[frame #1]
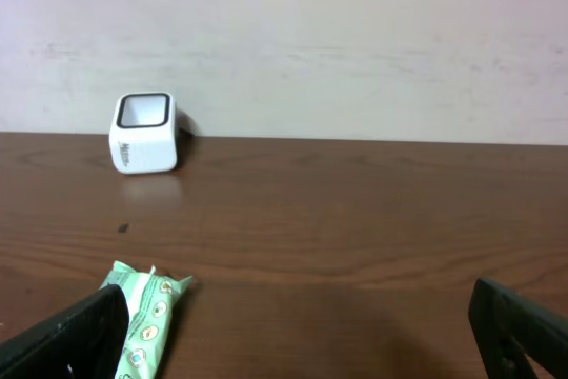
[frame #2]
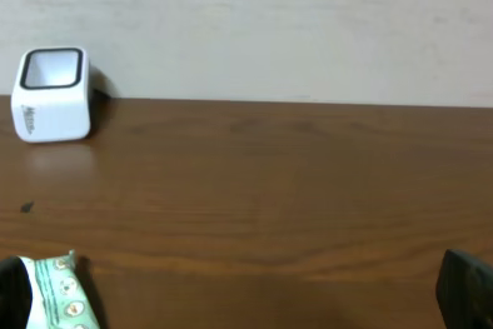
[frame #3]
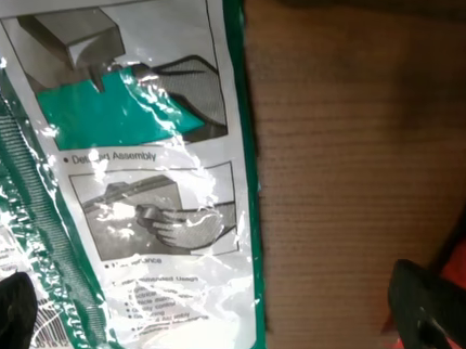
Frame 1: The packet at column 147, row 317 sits 7.8 inches from the gripper's fingertips.
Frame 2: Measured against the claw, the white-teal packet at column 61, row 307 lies left.
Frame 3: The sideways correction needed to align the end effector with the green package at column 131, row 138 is 0.8 inches to the left.
